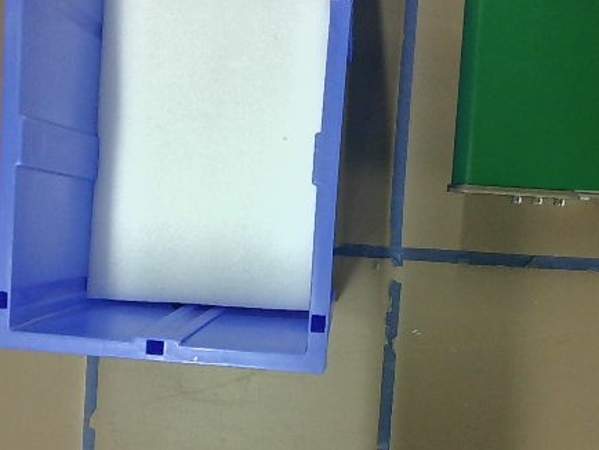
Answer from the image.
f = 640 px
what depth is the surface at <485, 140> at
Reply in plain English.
The surface at <485, 140> has a depth from the camera of 42.1 cm.
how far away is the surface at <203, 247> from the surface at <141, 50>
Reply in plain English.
The real-world distance between the surface at <141, 50> and the surface at <203, 247> is approximately 15.4 cm.
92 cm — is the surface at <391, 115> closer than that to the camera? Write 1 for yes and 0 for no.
1
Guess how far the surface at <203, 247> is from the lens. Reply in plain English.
The distance from the camera to the surface at <203, 247> is 47.8 cm.
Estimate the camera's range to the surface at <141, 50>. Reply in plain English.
In camera coordinates, the surface at <141, 50> has a depth of 48.3 cm.
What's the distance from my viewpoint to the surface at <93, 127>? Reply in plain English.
The camera is separated from the surface at <93, 127> by 47.9 cm.
